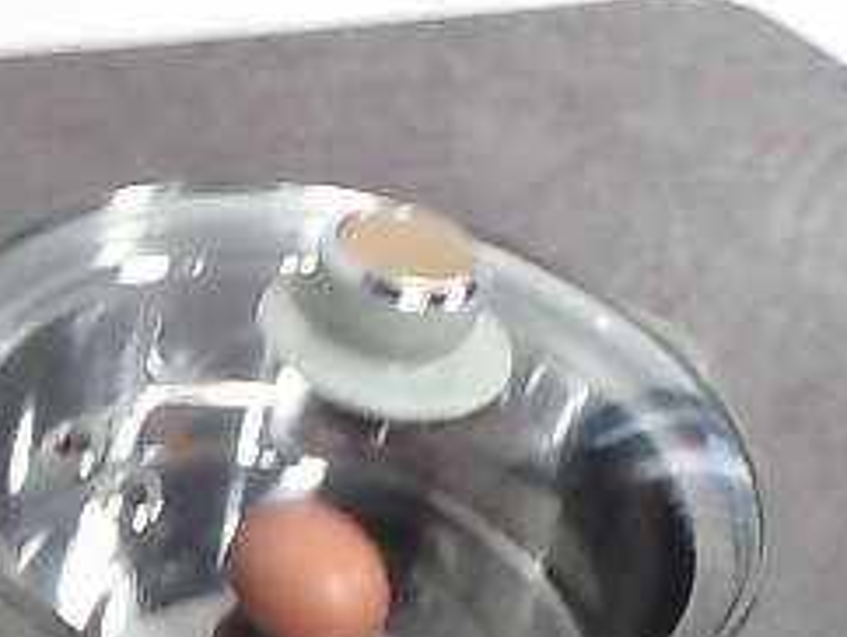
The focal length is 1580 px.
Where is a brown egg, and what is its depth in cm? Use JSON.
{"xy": [306, 568], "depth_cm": 48.4}
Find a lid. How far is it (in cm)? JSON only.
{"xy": [173, 358], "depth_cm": 48.7}
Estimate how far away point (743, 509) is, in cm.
47.2
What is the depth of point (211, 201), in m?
0.496
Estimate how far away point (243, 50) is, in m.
0.916
